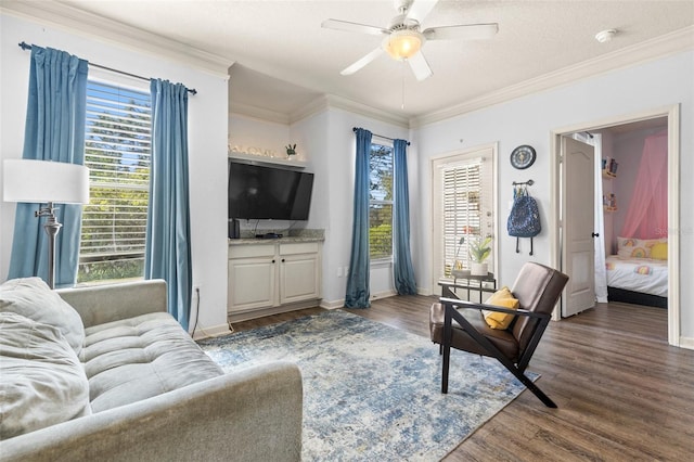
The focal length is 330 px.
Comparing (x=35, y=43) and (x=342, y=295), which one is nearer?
(x=35, y=43)

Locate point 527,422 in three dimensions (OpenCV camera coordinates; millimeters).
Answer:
(981, 1040, 1809)

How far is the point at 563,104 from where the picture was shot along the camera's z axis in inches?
144

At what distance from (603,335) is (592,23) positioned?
9.14 feet

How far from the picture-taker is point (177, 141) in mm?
2945

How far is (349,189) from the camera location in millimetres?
4520

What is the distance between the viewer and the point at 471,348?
2.13 m

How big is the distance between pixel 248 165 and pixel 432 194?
2655 millimetres

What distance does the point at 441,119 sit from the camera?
484 cm

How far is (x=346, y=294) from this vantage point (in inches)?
173

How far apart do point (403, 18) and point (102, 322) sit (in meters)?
2.76

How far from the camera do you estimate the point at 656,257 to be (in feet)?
16.3

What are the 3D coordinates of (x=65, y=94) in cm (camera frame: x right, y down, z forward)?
(-210, -102, 248)

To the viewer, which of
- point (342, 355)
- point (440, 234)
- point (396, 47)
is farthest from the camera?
point (440, 234)

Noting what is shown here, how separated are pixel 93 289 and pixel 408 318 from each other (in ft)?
9.71

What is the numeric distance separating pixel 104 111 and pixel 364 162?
9.43 feet

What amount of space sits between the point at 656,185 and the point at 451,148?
3293 mm

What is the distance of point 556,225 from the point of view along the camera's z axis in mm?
3721

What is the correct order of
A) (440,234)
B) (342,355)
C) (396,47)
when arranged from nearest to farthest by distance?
(396,47) < (342,355) < (440,234)

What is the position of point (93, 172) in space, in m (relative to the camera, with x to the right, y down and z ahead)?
(-2.08, -0.48, 2.73)

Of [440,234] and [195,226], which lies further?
[440,234]

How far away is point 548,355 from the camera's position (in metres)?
2.74

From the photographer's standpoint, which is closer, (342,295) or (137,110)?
(137,110)
